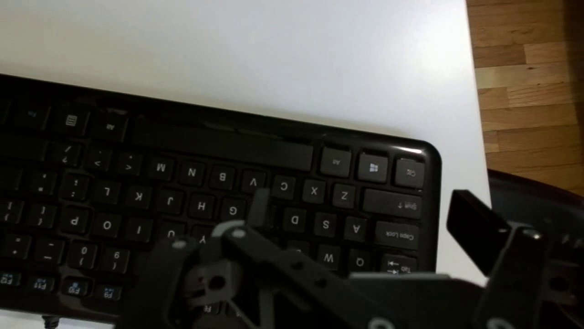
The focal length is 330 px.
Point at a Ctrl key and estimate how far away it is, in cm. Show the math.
Position in the image: (409, 172)
Edge pixels: (395, 171), (424, 175)
Apparent size = sqrt((424 - 395)^2 + (175 - 171)^2) = 29 px
Real size ≈ 1.9 cm
Distance = focal length * real size / apparent size = 330 * 1.9 / 29 = 21.6 cm
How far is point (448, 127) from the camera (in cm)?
23.1
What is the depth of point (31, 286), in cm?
19.0
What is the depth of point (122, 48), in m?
0.228
